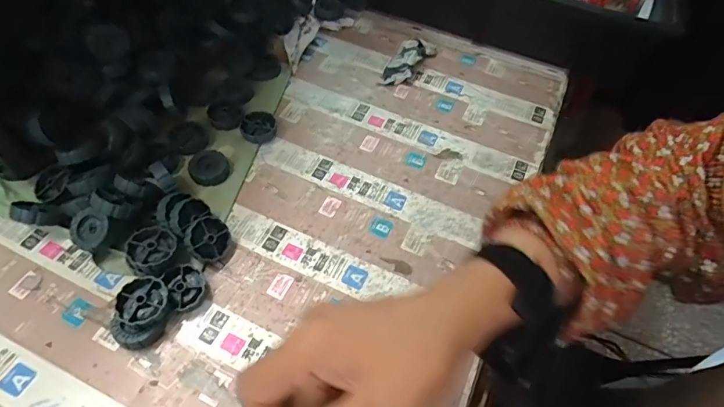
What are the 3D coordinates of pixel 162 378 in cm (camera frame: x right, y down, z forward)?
(-15.3, 13.5, 34.8)

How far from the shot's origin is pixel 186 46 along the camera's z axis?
520mm

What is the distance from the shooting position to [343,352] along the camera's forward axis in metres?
0.22

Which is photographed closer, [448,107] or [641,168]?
[641,168]

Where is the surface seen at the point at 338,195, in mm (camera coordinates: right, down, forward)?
(-24, -8, 457)

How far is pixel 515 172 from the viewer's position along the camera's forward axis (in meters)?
0.48

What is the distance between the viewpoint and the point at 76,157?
0.42 metres

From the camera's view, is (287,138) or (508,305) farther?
(287,138)

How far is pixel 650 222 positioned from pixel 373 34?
1.416 ft

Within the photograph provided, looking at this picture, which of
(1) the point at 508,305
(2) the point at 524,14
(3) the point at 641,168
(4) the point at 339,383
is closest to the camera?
(4) the point at 339,383

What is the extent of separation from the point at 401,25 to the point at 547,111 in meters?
0.22

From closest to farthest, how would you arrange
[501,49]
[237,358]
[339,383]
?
[339,383]
[237,358]
[501,49]

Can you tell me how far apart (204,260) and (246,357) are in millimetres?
92

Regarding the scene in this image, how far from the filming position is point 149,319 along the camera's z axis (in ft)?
1.16

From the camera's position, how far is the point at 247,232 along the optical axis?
0.43m

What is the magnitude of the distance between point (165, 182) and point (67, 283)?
11.6 cm

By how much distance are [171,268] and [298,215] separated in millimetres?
124

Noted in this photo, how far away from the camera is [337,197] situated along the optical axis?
456mm

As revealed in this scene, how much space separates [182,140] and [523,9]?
1.303 feet

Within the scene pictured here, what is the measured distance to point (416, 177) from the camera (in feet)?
1.55

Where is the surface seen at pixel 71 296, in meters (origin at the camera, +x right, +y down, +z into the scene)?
(-0.244, 0.078, 0.379)

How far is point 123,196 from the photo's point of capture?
1.324ft

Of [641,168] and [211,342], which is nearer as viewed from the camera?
[641,168]
